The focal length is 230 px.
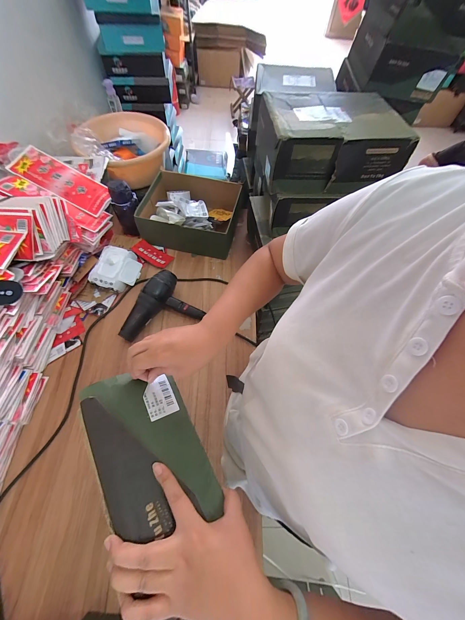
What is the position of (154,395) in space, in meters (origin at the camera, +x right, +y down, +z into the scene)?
(-0.116, 0.126, 0.347)

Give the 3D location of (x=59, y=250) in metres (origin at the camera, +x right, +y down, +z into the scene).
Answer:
(-0.521, -0.179, 0.705)

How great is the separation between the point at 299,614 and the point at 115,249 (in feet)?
2.859

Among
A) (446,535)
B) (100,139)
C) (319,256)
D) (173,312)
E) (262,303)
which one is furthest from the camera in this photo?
(100,139)

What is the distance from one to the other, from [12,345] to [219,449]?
567mm

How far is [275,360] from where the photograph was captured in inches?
10.68

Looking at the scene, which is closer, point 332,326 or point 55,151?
point 332,326

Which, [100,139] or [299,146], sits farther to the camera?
[100,139]

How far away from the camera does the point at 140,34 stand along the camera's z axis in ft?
4.086

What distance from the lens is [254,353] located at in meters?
0.516

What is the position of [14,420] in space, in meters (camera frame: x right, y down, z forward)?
(-0.531, 0.270, 0.572)

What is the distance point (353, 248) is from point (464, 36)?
113.9cm

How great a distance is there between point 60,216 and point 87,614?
36.23 inches

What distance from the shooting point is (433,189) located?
0.667ft

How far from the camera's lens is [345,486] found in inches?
7.22

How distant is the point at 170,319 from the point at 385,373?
0.663 m

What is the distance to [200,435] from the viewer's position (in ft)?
1.985

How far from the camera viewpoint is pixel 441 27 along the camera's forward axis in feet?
2.404

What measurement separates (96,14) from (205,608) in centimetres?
207.4

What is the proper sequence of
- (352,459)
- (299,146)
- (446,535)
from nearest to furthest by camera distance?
1. (446,535)
2. (352,459)
3. (299,146)

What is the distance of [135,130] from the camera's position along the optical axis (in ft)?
3.950

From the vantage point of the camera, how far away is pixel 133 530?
0.848 feet

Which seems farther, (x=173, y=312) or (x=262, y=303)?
(x=173, y=312)
